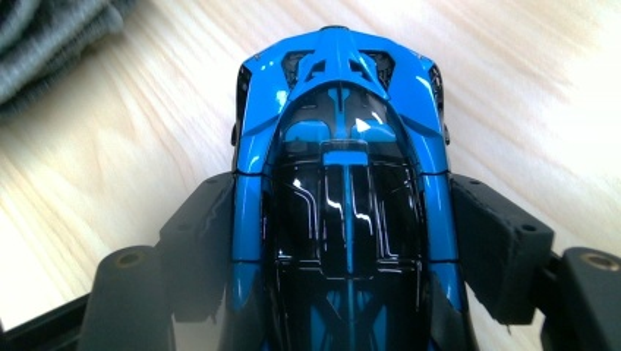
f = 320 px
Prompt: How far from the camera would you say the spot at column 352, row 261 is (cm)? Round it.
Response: 7

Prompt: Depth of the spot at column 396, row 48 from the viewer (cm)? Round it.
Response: 10

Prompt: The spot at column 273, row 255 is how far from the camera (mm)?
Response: 78

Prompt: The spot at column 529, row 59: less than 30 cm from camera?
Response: yes

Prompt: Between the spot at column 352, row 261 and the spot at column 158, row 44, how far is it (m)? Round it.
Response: 0.13

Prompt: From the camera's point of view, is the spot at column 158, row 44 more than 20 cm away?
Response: no

